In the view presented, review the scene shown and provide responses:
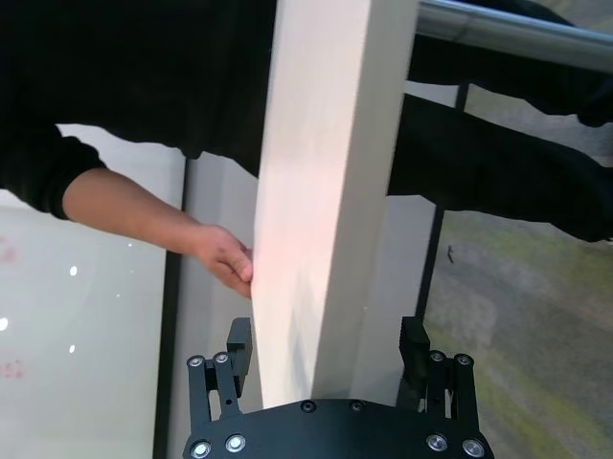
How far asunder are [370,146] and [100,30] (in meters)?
0.494

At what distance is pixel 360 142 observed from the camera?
0.421ft

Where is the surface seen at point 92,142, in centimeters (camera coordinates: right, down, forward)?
(-68.5, -29.6, 121.8)

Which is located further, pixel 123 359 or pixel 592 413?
pixel 123 359

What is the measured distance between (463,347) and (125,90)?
1282mm

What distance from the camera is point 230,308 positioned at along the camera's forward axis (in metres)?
1.427

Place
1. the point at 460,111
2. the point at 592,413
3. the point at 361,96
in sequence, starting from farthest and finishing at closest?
1. the point at 592,413
2. the point at 460,111
3. the point at 361,96

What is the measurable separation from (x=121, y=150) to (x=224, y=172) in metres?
0.343

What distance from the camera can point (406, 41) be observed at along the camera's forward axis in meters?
0.123

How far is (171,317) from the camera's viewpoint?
1.378 meters

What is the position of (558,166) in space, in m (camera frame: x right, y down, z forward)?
(0.449, -0.117, 0.651)

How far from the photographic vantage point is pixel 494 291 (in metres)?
1.176

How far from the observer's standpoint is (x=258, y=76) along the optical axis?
1.746 feet

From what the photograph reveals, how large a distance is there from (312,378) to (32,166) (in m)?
0.567

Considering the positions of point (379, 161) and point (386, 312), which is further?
point (386, 312)

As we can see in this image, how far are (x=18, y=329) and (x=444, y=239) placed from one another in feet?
5.260

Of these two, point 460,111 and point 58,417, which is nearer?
point 460,111

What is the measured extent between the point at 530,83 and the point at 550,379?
72.9 cm

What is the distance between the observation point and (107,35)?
0.473 m

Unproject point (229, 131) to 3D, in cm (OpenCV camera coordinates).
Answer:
(-11.2, -15.8, 58.0)

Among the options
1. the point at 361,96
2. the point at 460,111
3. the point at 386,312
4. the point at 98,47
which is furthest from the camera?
the point at 386,312

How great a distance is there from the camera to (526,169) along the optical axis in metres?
0.635

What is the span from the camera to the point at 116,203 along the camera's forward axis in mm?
522
